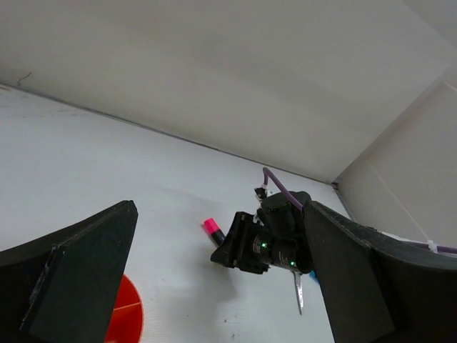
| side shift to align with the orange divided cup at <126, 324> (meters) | left by 0.124 |
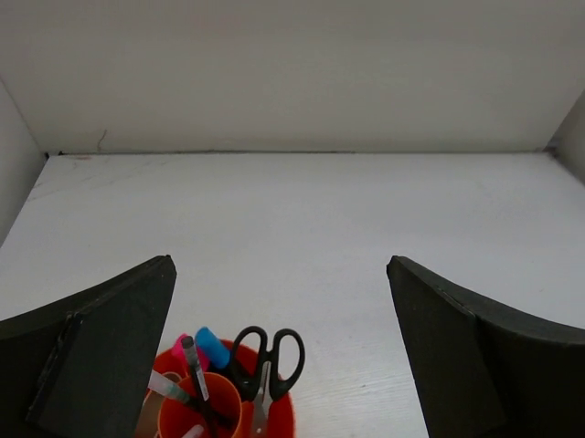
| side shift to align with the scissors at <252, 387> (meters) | left by 0.029 |
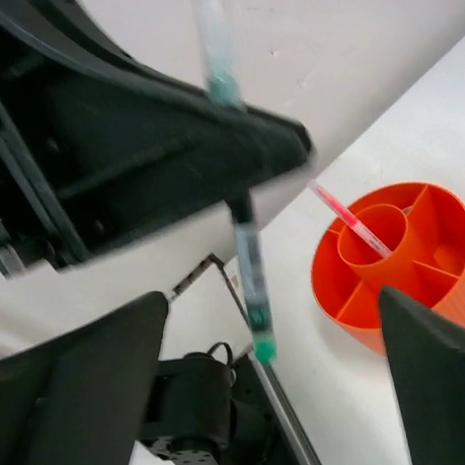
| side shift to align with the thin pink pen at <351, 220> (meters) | right by 0.061 |
